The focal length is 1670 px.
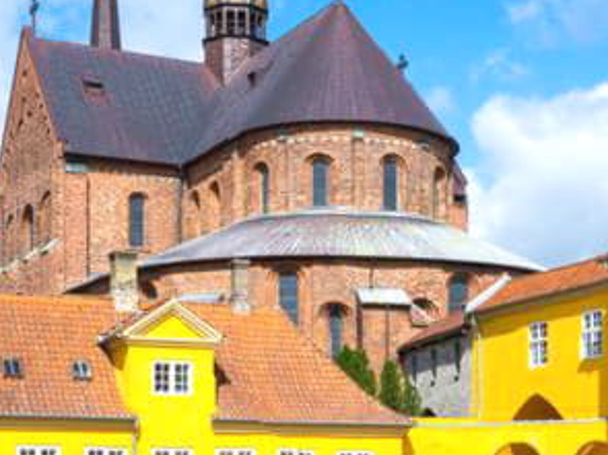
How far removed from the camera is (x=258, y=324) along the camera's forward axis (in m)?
42.1

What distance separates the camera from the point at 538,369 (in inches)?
1725

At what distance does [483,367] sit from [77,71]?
109 feet

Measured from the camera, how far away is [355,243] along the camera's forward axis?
198 ft

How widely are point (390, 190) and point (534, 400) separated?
21706 millimetres

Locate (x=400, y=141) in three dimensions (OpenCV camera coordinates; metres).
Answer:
(3.79, -3.38, 65.35)

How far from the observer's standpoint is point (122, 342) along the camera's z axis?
38.2 meters

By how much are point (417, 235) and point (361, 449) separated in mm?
22657

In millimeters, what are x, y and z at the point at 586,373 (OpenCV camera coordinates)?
(6970, 3611, 40966)

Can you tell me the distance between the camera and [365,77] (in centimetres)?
6627

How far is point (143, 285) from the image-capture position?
62.8 meters

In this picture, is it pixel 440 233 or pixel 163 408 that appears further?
pixel 440 233

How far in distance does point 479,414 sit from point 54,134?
1163 inches

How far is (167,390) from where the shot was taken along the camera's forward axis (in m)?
38.4

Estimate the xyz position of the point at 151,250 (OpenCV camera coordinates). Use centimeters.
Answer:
(-650, 98, 7195)

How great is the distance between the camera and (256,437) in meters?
39.1

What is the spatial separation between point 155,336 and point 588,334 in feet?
35.2

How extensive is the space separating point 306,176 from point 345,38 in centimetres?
681

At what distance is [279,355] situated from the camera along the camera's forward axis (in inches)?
1621

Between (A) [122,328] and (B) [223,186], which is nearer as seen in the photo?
(A) [122,328]

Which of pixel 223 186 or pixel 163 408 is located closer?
pixel 163 408
